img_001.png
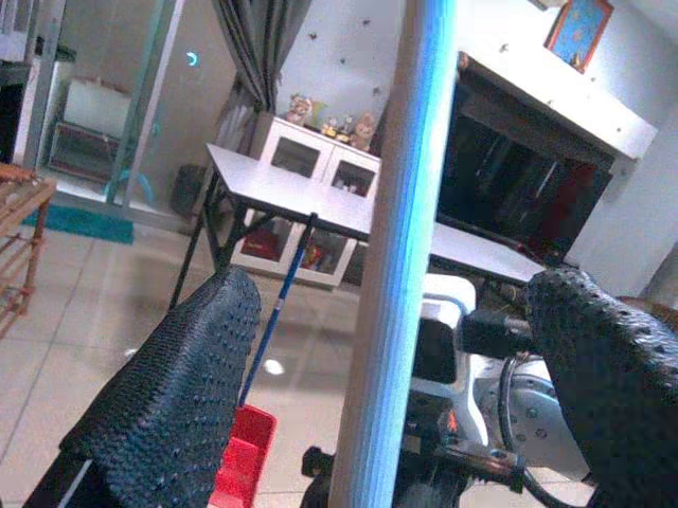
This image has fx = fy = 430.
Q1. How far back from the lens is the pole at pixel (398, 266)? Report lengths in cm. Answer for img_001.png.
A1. 8.0

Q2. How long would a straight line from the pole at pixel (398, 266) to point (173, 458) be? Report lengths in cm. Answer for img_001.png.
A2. 4.8

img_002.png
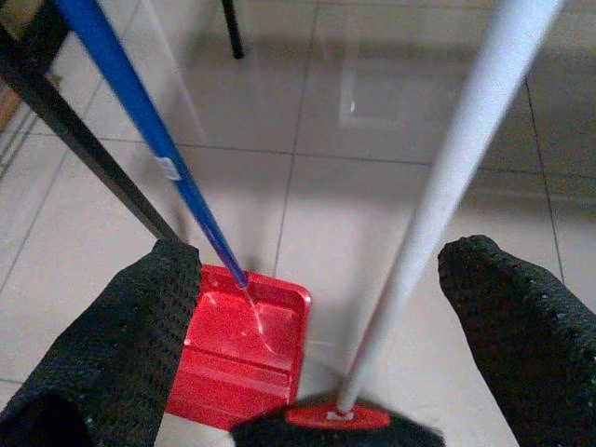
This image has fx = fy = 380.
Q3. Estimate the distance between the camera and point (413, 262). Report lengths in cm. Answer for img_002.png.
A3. 23.2

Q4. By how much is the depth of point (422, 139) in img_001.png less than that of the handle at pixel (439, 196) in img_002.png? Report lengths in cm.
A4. 10.8

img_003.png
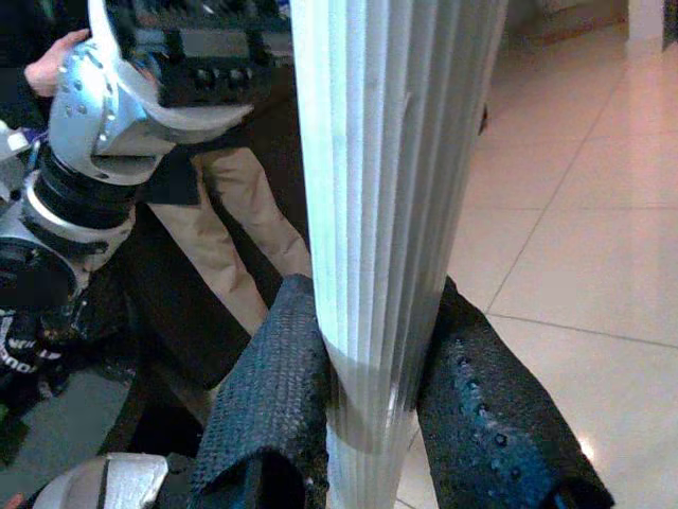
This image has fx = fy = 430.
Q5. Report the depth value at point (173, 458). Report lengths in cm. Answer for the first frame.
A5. 6.2

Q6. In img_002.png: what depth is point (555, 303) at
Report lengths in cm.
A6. 6.6

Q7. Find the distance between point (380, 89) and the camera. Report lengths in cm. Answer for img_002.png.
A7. 86.7

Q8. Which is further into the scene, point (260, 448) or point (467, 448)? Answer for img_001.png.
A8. point (260, 448)

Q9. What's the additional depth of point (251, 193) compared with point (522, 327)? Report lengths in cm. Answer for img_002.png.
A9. 71.3

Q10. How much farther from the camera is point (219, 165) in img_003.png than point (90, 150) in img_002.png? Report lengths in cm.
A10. 60.0

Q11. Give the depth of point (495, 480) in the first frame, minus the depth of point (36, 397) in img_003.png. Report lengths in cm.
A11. -70.4

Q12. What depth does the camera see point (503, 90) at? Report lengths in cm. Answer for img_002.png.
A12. 14.6

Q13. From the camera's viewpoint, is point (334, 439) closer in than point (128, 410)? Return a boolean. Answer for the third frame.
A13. true

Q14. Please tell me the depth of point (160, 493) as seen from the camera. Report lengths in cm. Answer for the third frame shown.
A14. 30.0

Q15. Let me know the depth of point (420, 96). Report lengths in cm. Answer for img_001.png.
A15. 8.1

